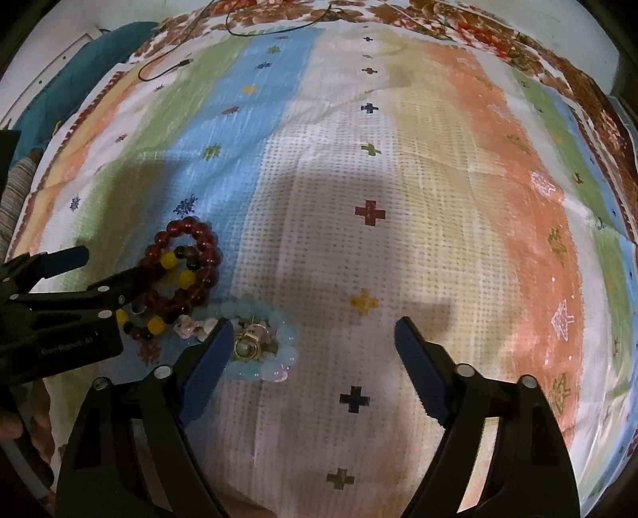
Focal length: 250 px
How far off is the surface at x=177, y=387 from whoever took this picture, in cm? 6 centimeters
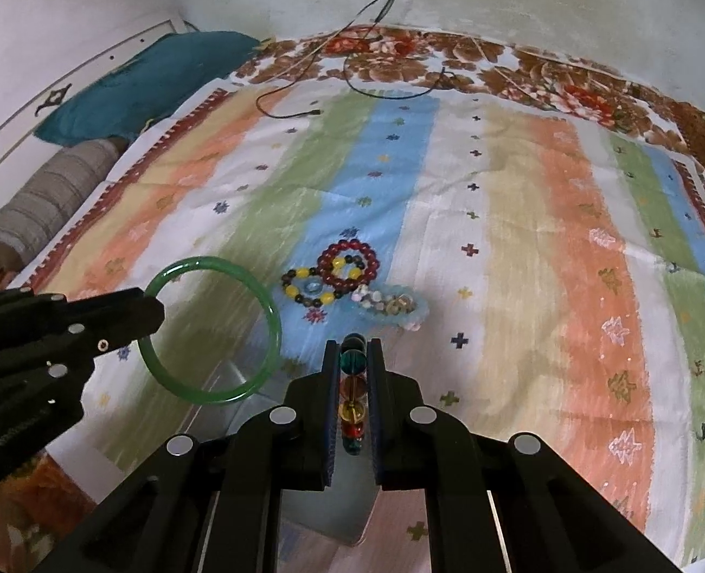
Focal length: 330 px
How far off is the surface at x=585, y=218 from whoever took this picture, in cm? 38 centimeters
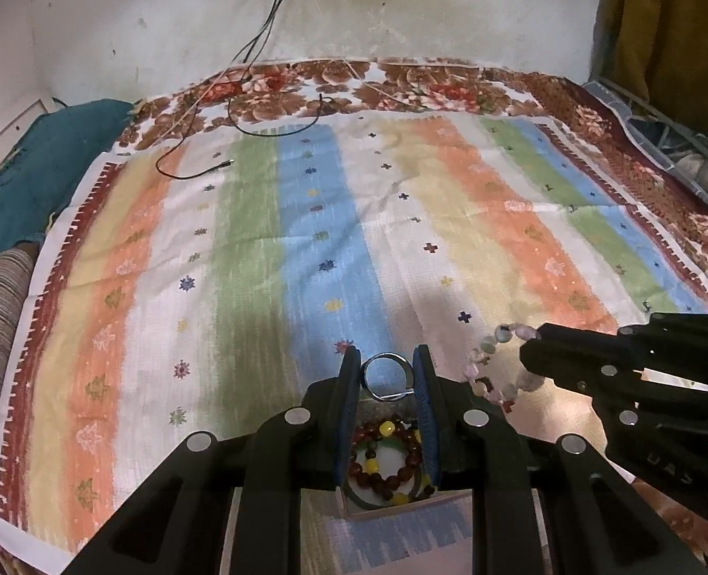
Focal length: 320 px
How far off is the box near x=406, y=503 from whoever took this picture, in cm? 23 centimeters
